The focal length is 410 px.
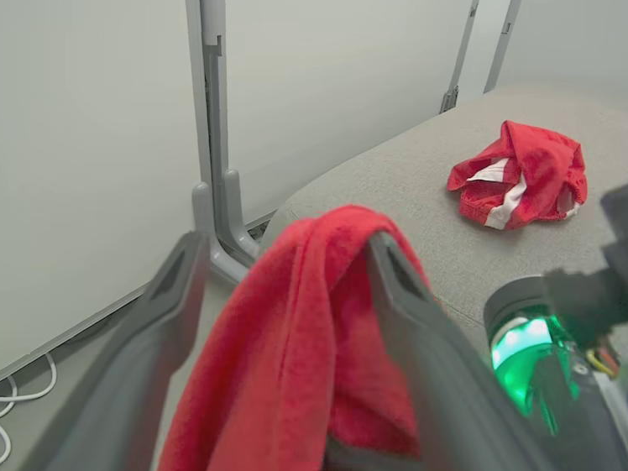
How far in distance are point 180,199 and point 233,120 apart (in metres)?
0.182

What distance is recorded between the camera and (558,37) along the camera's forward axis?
48.74 inches

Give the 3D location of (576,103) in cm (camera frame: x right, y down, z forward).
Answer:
(57.6, -29.0, 89.3)

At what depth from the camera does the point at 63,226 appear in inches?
23.35

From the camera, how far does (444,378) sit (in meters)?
0.067

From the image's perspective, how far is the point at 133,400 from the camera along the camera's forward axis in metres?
0.065

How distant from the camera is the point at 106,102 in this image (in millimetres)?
563

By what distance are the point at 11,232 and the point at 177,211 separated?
0.279 m

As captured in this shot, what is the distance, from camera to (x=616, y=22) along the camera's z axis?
1.118 metres

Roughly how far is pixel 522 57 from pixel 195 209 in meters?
1.205

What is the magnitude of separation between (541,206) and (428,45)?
99.4cm

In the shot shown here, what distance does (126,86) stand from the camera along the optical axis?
57.6cm

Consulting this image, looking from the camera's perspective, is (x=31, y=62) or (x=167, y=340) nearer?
(x=167, y=340)

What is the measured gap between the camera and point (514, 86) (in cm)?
108.1

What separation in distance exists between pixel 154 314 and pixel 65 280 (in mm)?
669

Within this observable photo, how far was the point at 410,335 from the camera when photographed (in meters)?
0.075

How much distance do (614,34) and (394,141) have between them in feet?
2.950

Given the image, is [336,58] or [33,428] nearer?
[33,428]

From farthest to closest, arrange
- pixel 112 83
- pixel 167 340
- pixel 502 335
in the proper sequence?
1. pixel 112 83
2. pixel 502 335
3. pixel 167 340

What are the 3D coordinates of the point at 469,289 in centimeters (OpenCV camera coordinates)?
(16.3, 5.6, 43.7)

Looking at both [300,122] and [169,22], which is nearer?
[169,22]

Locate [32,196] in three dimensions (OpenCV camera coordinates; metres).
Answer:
(-0.385, -0.054, 0.538)

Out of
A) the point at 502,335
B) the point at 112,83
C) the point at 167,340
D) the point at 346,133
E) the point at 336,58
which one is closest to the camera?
the point at 167,340
